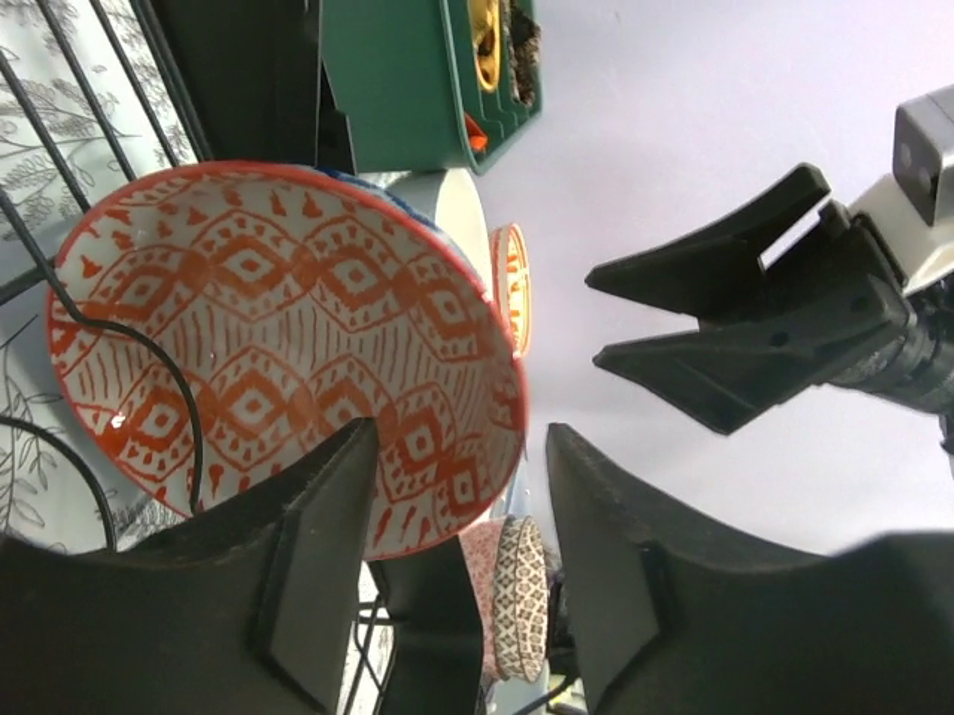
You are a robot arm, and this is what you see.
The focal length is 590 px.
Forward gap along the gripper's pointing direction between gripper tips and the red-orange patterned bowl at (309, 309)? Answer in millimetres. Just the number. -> 38
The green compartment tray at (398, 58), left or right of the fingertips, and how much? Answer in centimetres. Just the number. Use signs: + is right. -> -2.6
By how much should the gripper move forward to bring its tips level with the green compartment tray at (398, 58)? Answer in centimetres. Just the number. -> 16.2
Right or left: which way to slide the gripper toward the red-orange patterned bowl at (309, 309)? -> left
